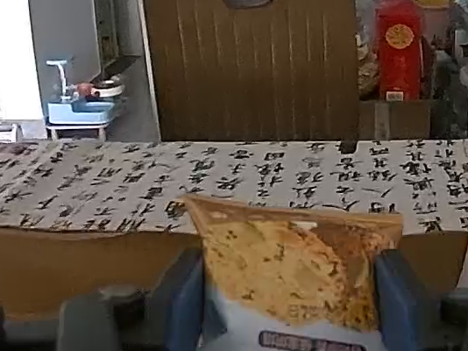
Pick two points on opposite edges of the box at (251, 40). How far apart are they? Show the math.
Real size: about 36.6 cm
Opposite edges: (148, 45), (355, 35)
Size in the image = sqrt((355 - 148)^2 + (45 - 35)^2) = 207 px
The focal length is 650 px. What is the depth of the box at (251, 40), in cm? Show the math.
Distance = focal length * real size / size in the image = 650 * 36.6 / 207 = 114.9 cm
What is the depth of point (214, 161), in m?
0.588
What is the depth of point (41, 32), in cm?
276.6
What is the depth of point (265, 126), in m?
1.173
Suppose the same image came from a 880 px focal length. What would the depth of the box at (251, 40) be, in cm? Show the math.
Distance = focal length * real size / size in the image = 880 * 36.6 / 207 = 155.6 cm
